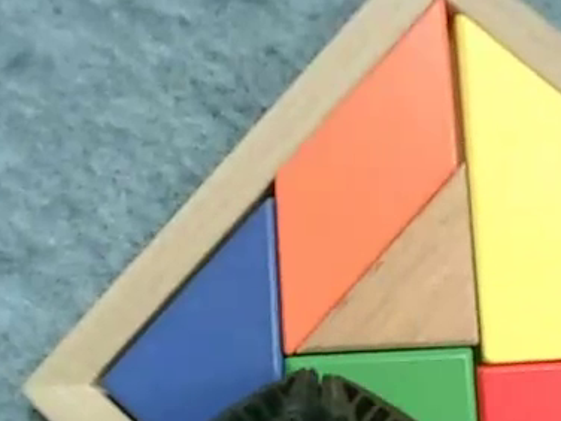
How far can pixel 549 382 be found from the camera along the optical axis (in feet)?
0.384

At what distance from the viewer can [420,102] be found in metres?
0.131

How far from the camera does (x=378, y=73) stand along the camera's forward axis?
13.3 cm

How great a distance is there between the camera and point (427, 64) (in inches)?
5.19

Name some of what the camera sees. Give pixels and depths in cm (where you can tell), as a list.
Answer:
- green square (415, 406)
- bare wood triangle (415, 293): 12.4 cm
- square wooden tray (361, 26): 13.6 cm
- blue triangle (205, 347): 12.9 cm

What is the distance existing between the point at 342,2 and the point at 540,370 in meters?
0.086

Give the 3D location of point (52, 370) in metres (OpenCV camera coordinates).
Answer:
(-0.043, 0.031, 0.132)

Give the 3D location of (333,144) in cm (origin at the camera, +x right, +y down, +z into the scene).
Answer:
(1.0, -1.3, 13.2)

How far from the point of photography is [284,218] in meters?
0.130

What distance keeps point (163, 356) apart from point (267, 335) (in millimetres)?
20

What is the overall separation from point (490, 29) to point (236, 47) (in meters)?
0.053

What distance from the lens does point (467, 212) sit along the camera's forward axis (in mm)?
125

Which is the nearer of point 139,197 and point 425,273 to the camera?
point 425,273

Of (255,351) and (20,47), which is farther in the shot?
(20,47)

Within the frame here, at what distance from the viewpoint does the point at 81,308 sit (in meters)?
0.142

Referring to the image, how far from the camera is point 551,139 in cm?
12.6

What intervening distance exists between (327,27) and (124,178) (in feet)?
0.174

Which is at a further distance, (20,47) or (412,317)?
(20,47)
